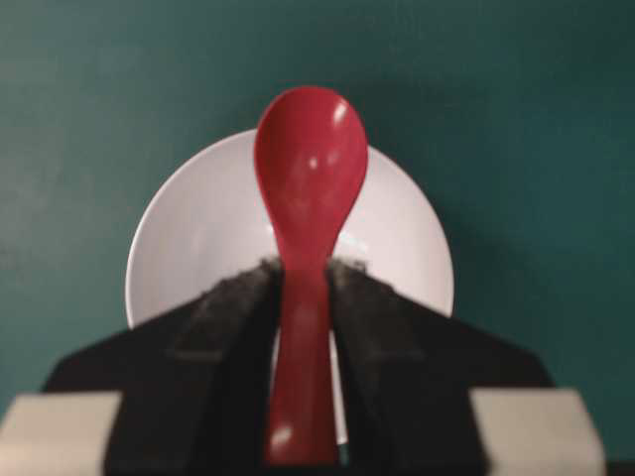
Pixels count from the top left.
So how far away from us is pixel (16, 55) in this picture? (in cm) Depth: 38.9 centimeters.
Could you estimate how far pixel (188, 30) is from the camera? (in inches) 15.3 inches from the camera.
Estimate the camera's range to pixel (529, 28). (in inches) Around 15.1 inches.
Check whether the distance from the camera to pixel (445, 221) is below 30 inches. Yes
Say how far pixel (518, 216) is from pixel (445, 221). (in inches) Roughly 1.6 inches in a straight line.
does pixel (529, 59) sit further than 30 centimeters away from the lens Yes
